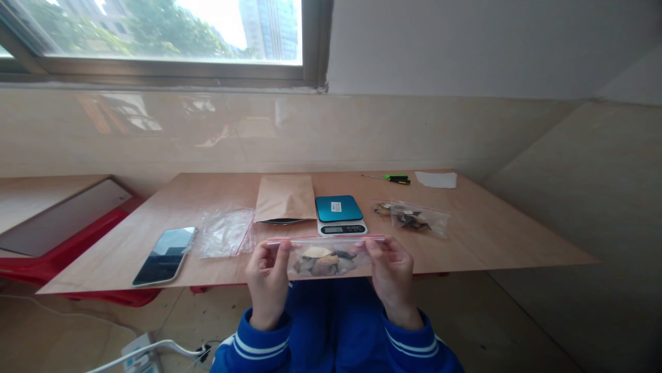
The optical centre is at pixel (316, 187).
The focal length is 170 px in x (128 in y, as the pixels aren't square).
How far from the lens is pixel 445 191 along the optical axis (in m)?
0.632

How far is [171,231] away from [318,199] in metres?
0.421

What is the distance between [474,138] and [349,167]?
0.525 meters

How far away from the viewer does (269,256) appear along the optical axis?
0.242m

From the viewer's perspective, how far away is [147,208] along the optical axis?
1.703 feet

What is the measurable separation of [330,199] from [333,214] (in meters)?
0.085

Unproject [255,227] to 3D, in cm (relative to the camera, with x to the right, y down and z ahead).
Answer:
(-17.1, 14.9, 46.5)

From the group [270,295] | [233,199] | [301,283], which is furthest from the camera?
[233,199]

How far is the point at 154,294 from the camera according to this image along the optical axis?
78.3cm

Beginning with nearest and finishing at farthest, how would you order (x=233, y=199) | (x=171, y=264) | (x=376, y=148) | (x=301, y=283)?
(x=171, y=264)
(x=301, y=283)
(x=233, y=199)
(x=376, y=148)

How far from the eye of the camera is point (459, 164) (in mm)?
750

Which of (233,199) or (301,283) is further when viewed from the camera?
(233,199)

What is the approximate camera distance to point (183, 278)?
1.135 ft

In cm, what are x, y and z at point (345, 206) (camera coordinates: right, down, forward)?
(9.1, 7.8, 51.0)

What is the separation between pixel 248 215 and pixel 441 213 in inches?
22.18

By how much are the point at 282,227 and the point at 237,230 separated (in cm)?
12.0

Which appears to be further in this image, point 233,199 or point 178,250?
point 233,199

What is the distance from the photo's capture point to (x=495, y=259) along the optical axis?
0.397 m

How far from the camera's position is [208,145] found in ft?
2.191

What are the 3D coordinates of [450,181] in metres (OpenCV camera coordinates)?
(0.563, -0.036, 0.691)

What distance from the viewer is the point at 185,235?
16.93 inches

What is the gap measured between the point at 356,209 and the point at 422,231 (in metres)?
0.189
